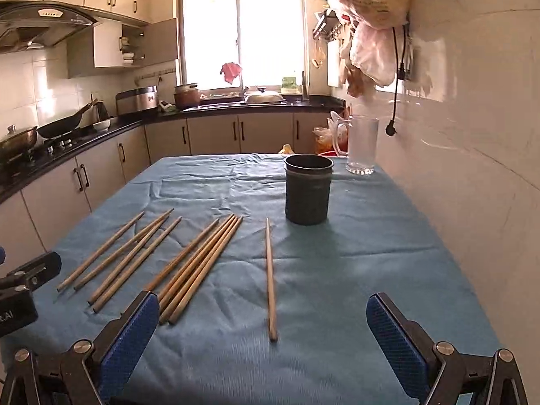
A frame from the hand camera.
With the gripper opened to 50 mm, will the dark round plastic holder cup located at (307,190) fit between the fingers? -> Nope.
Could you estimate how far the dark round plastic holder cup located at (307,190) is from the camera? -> Its depth is about 381 mm.
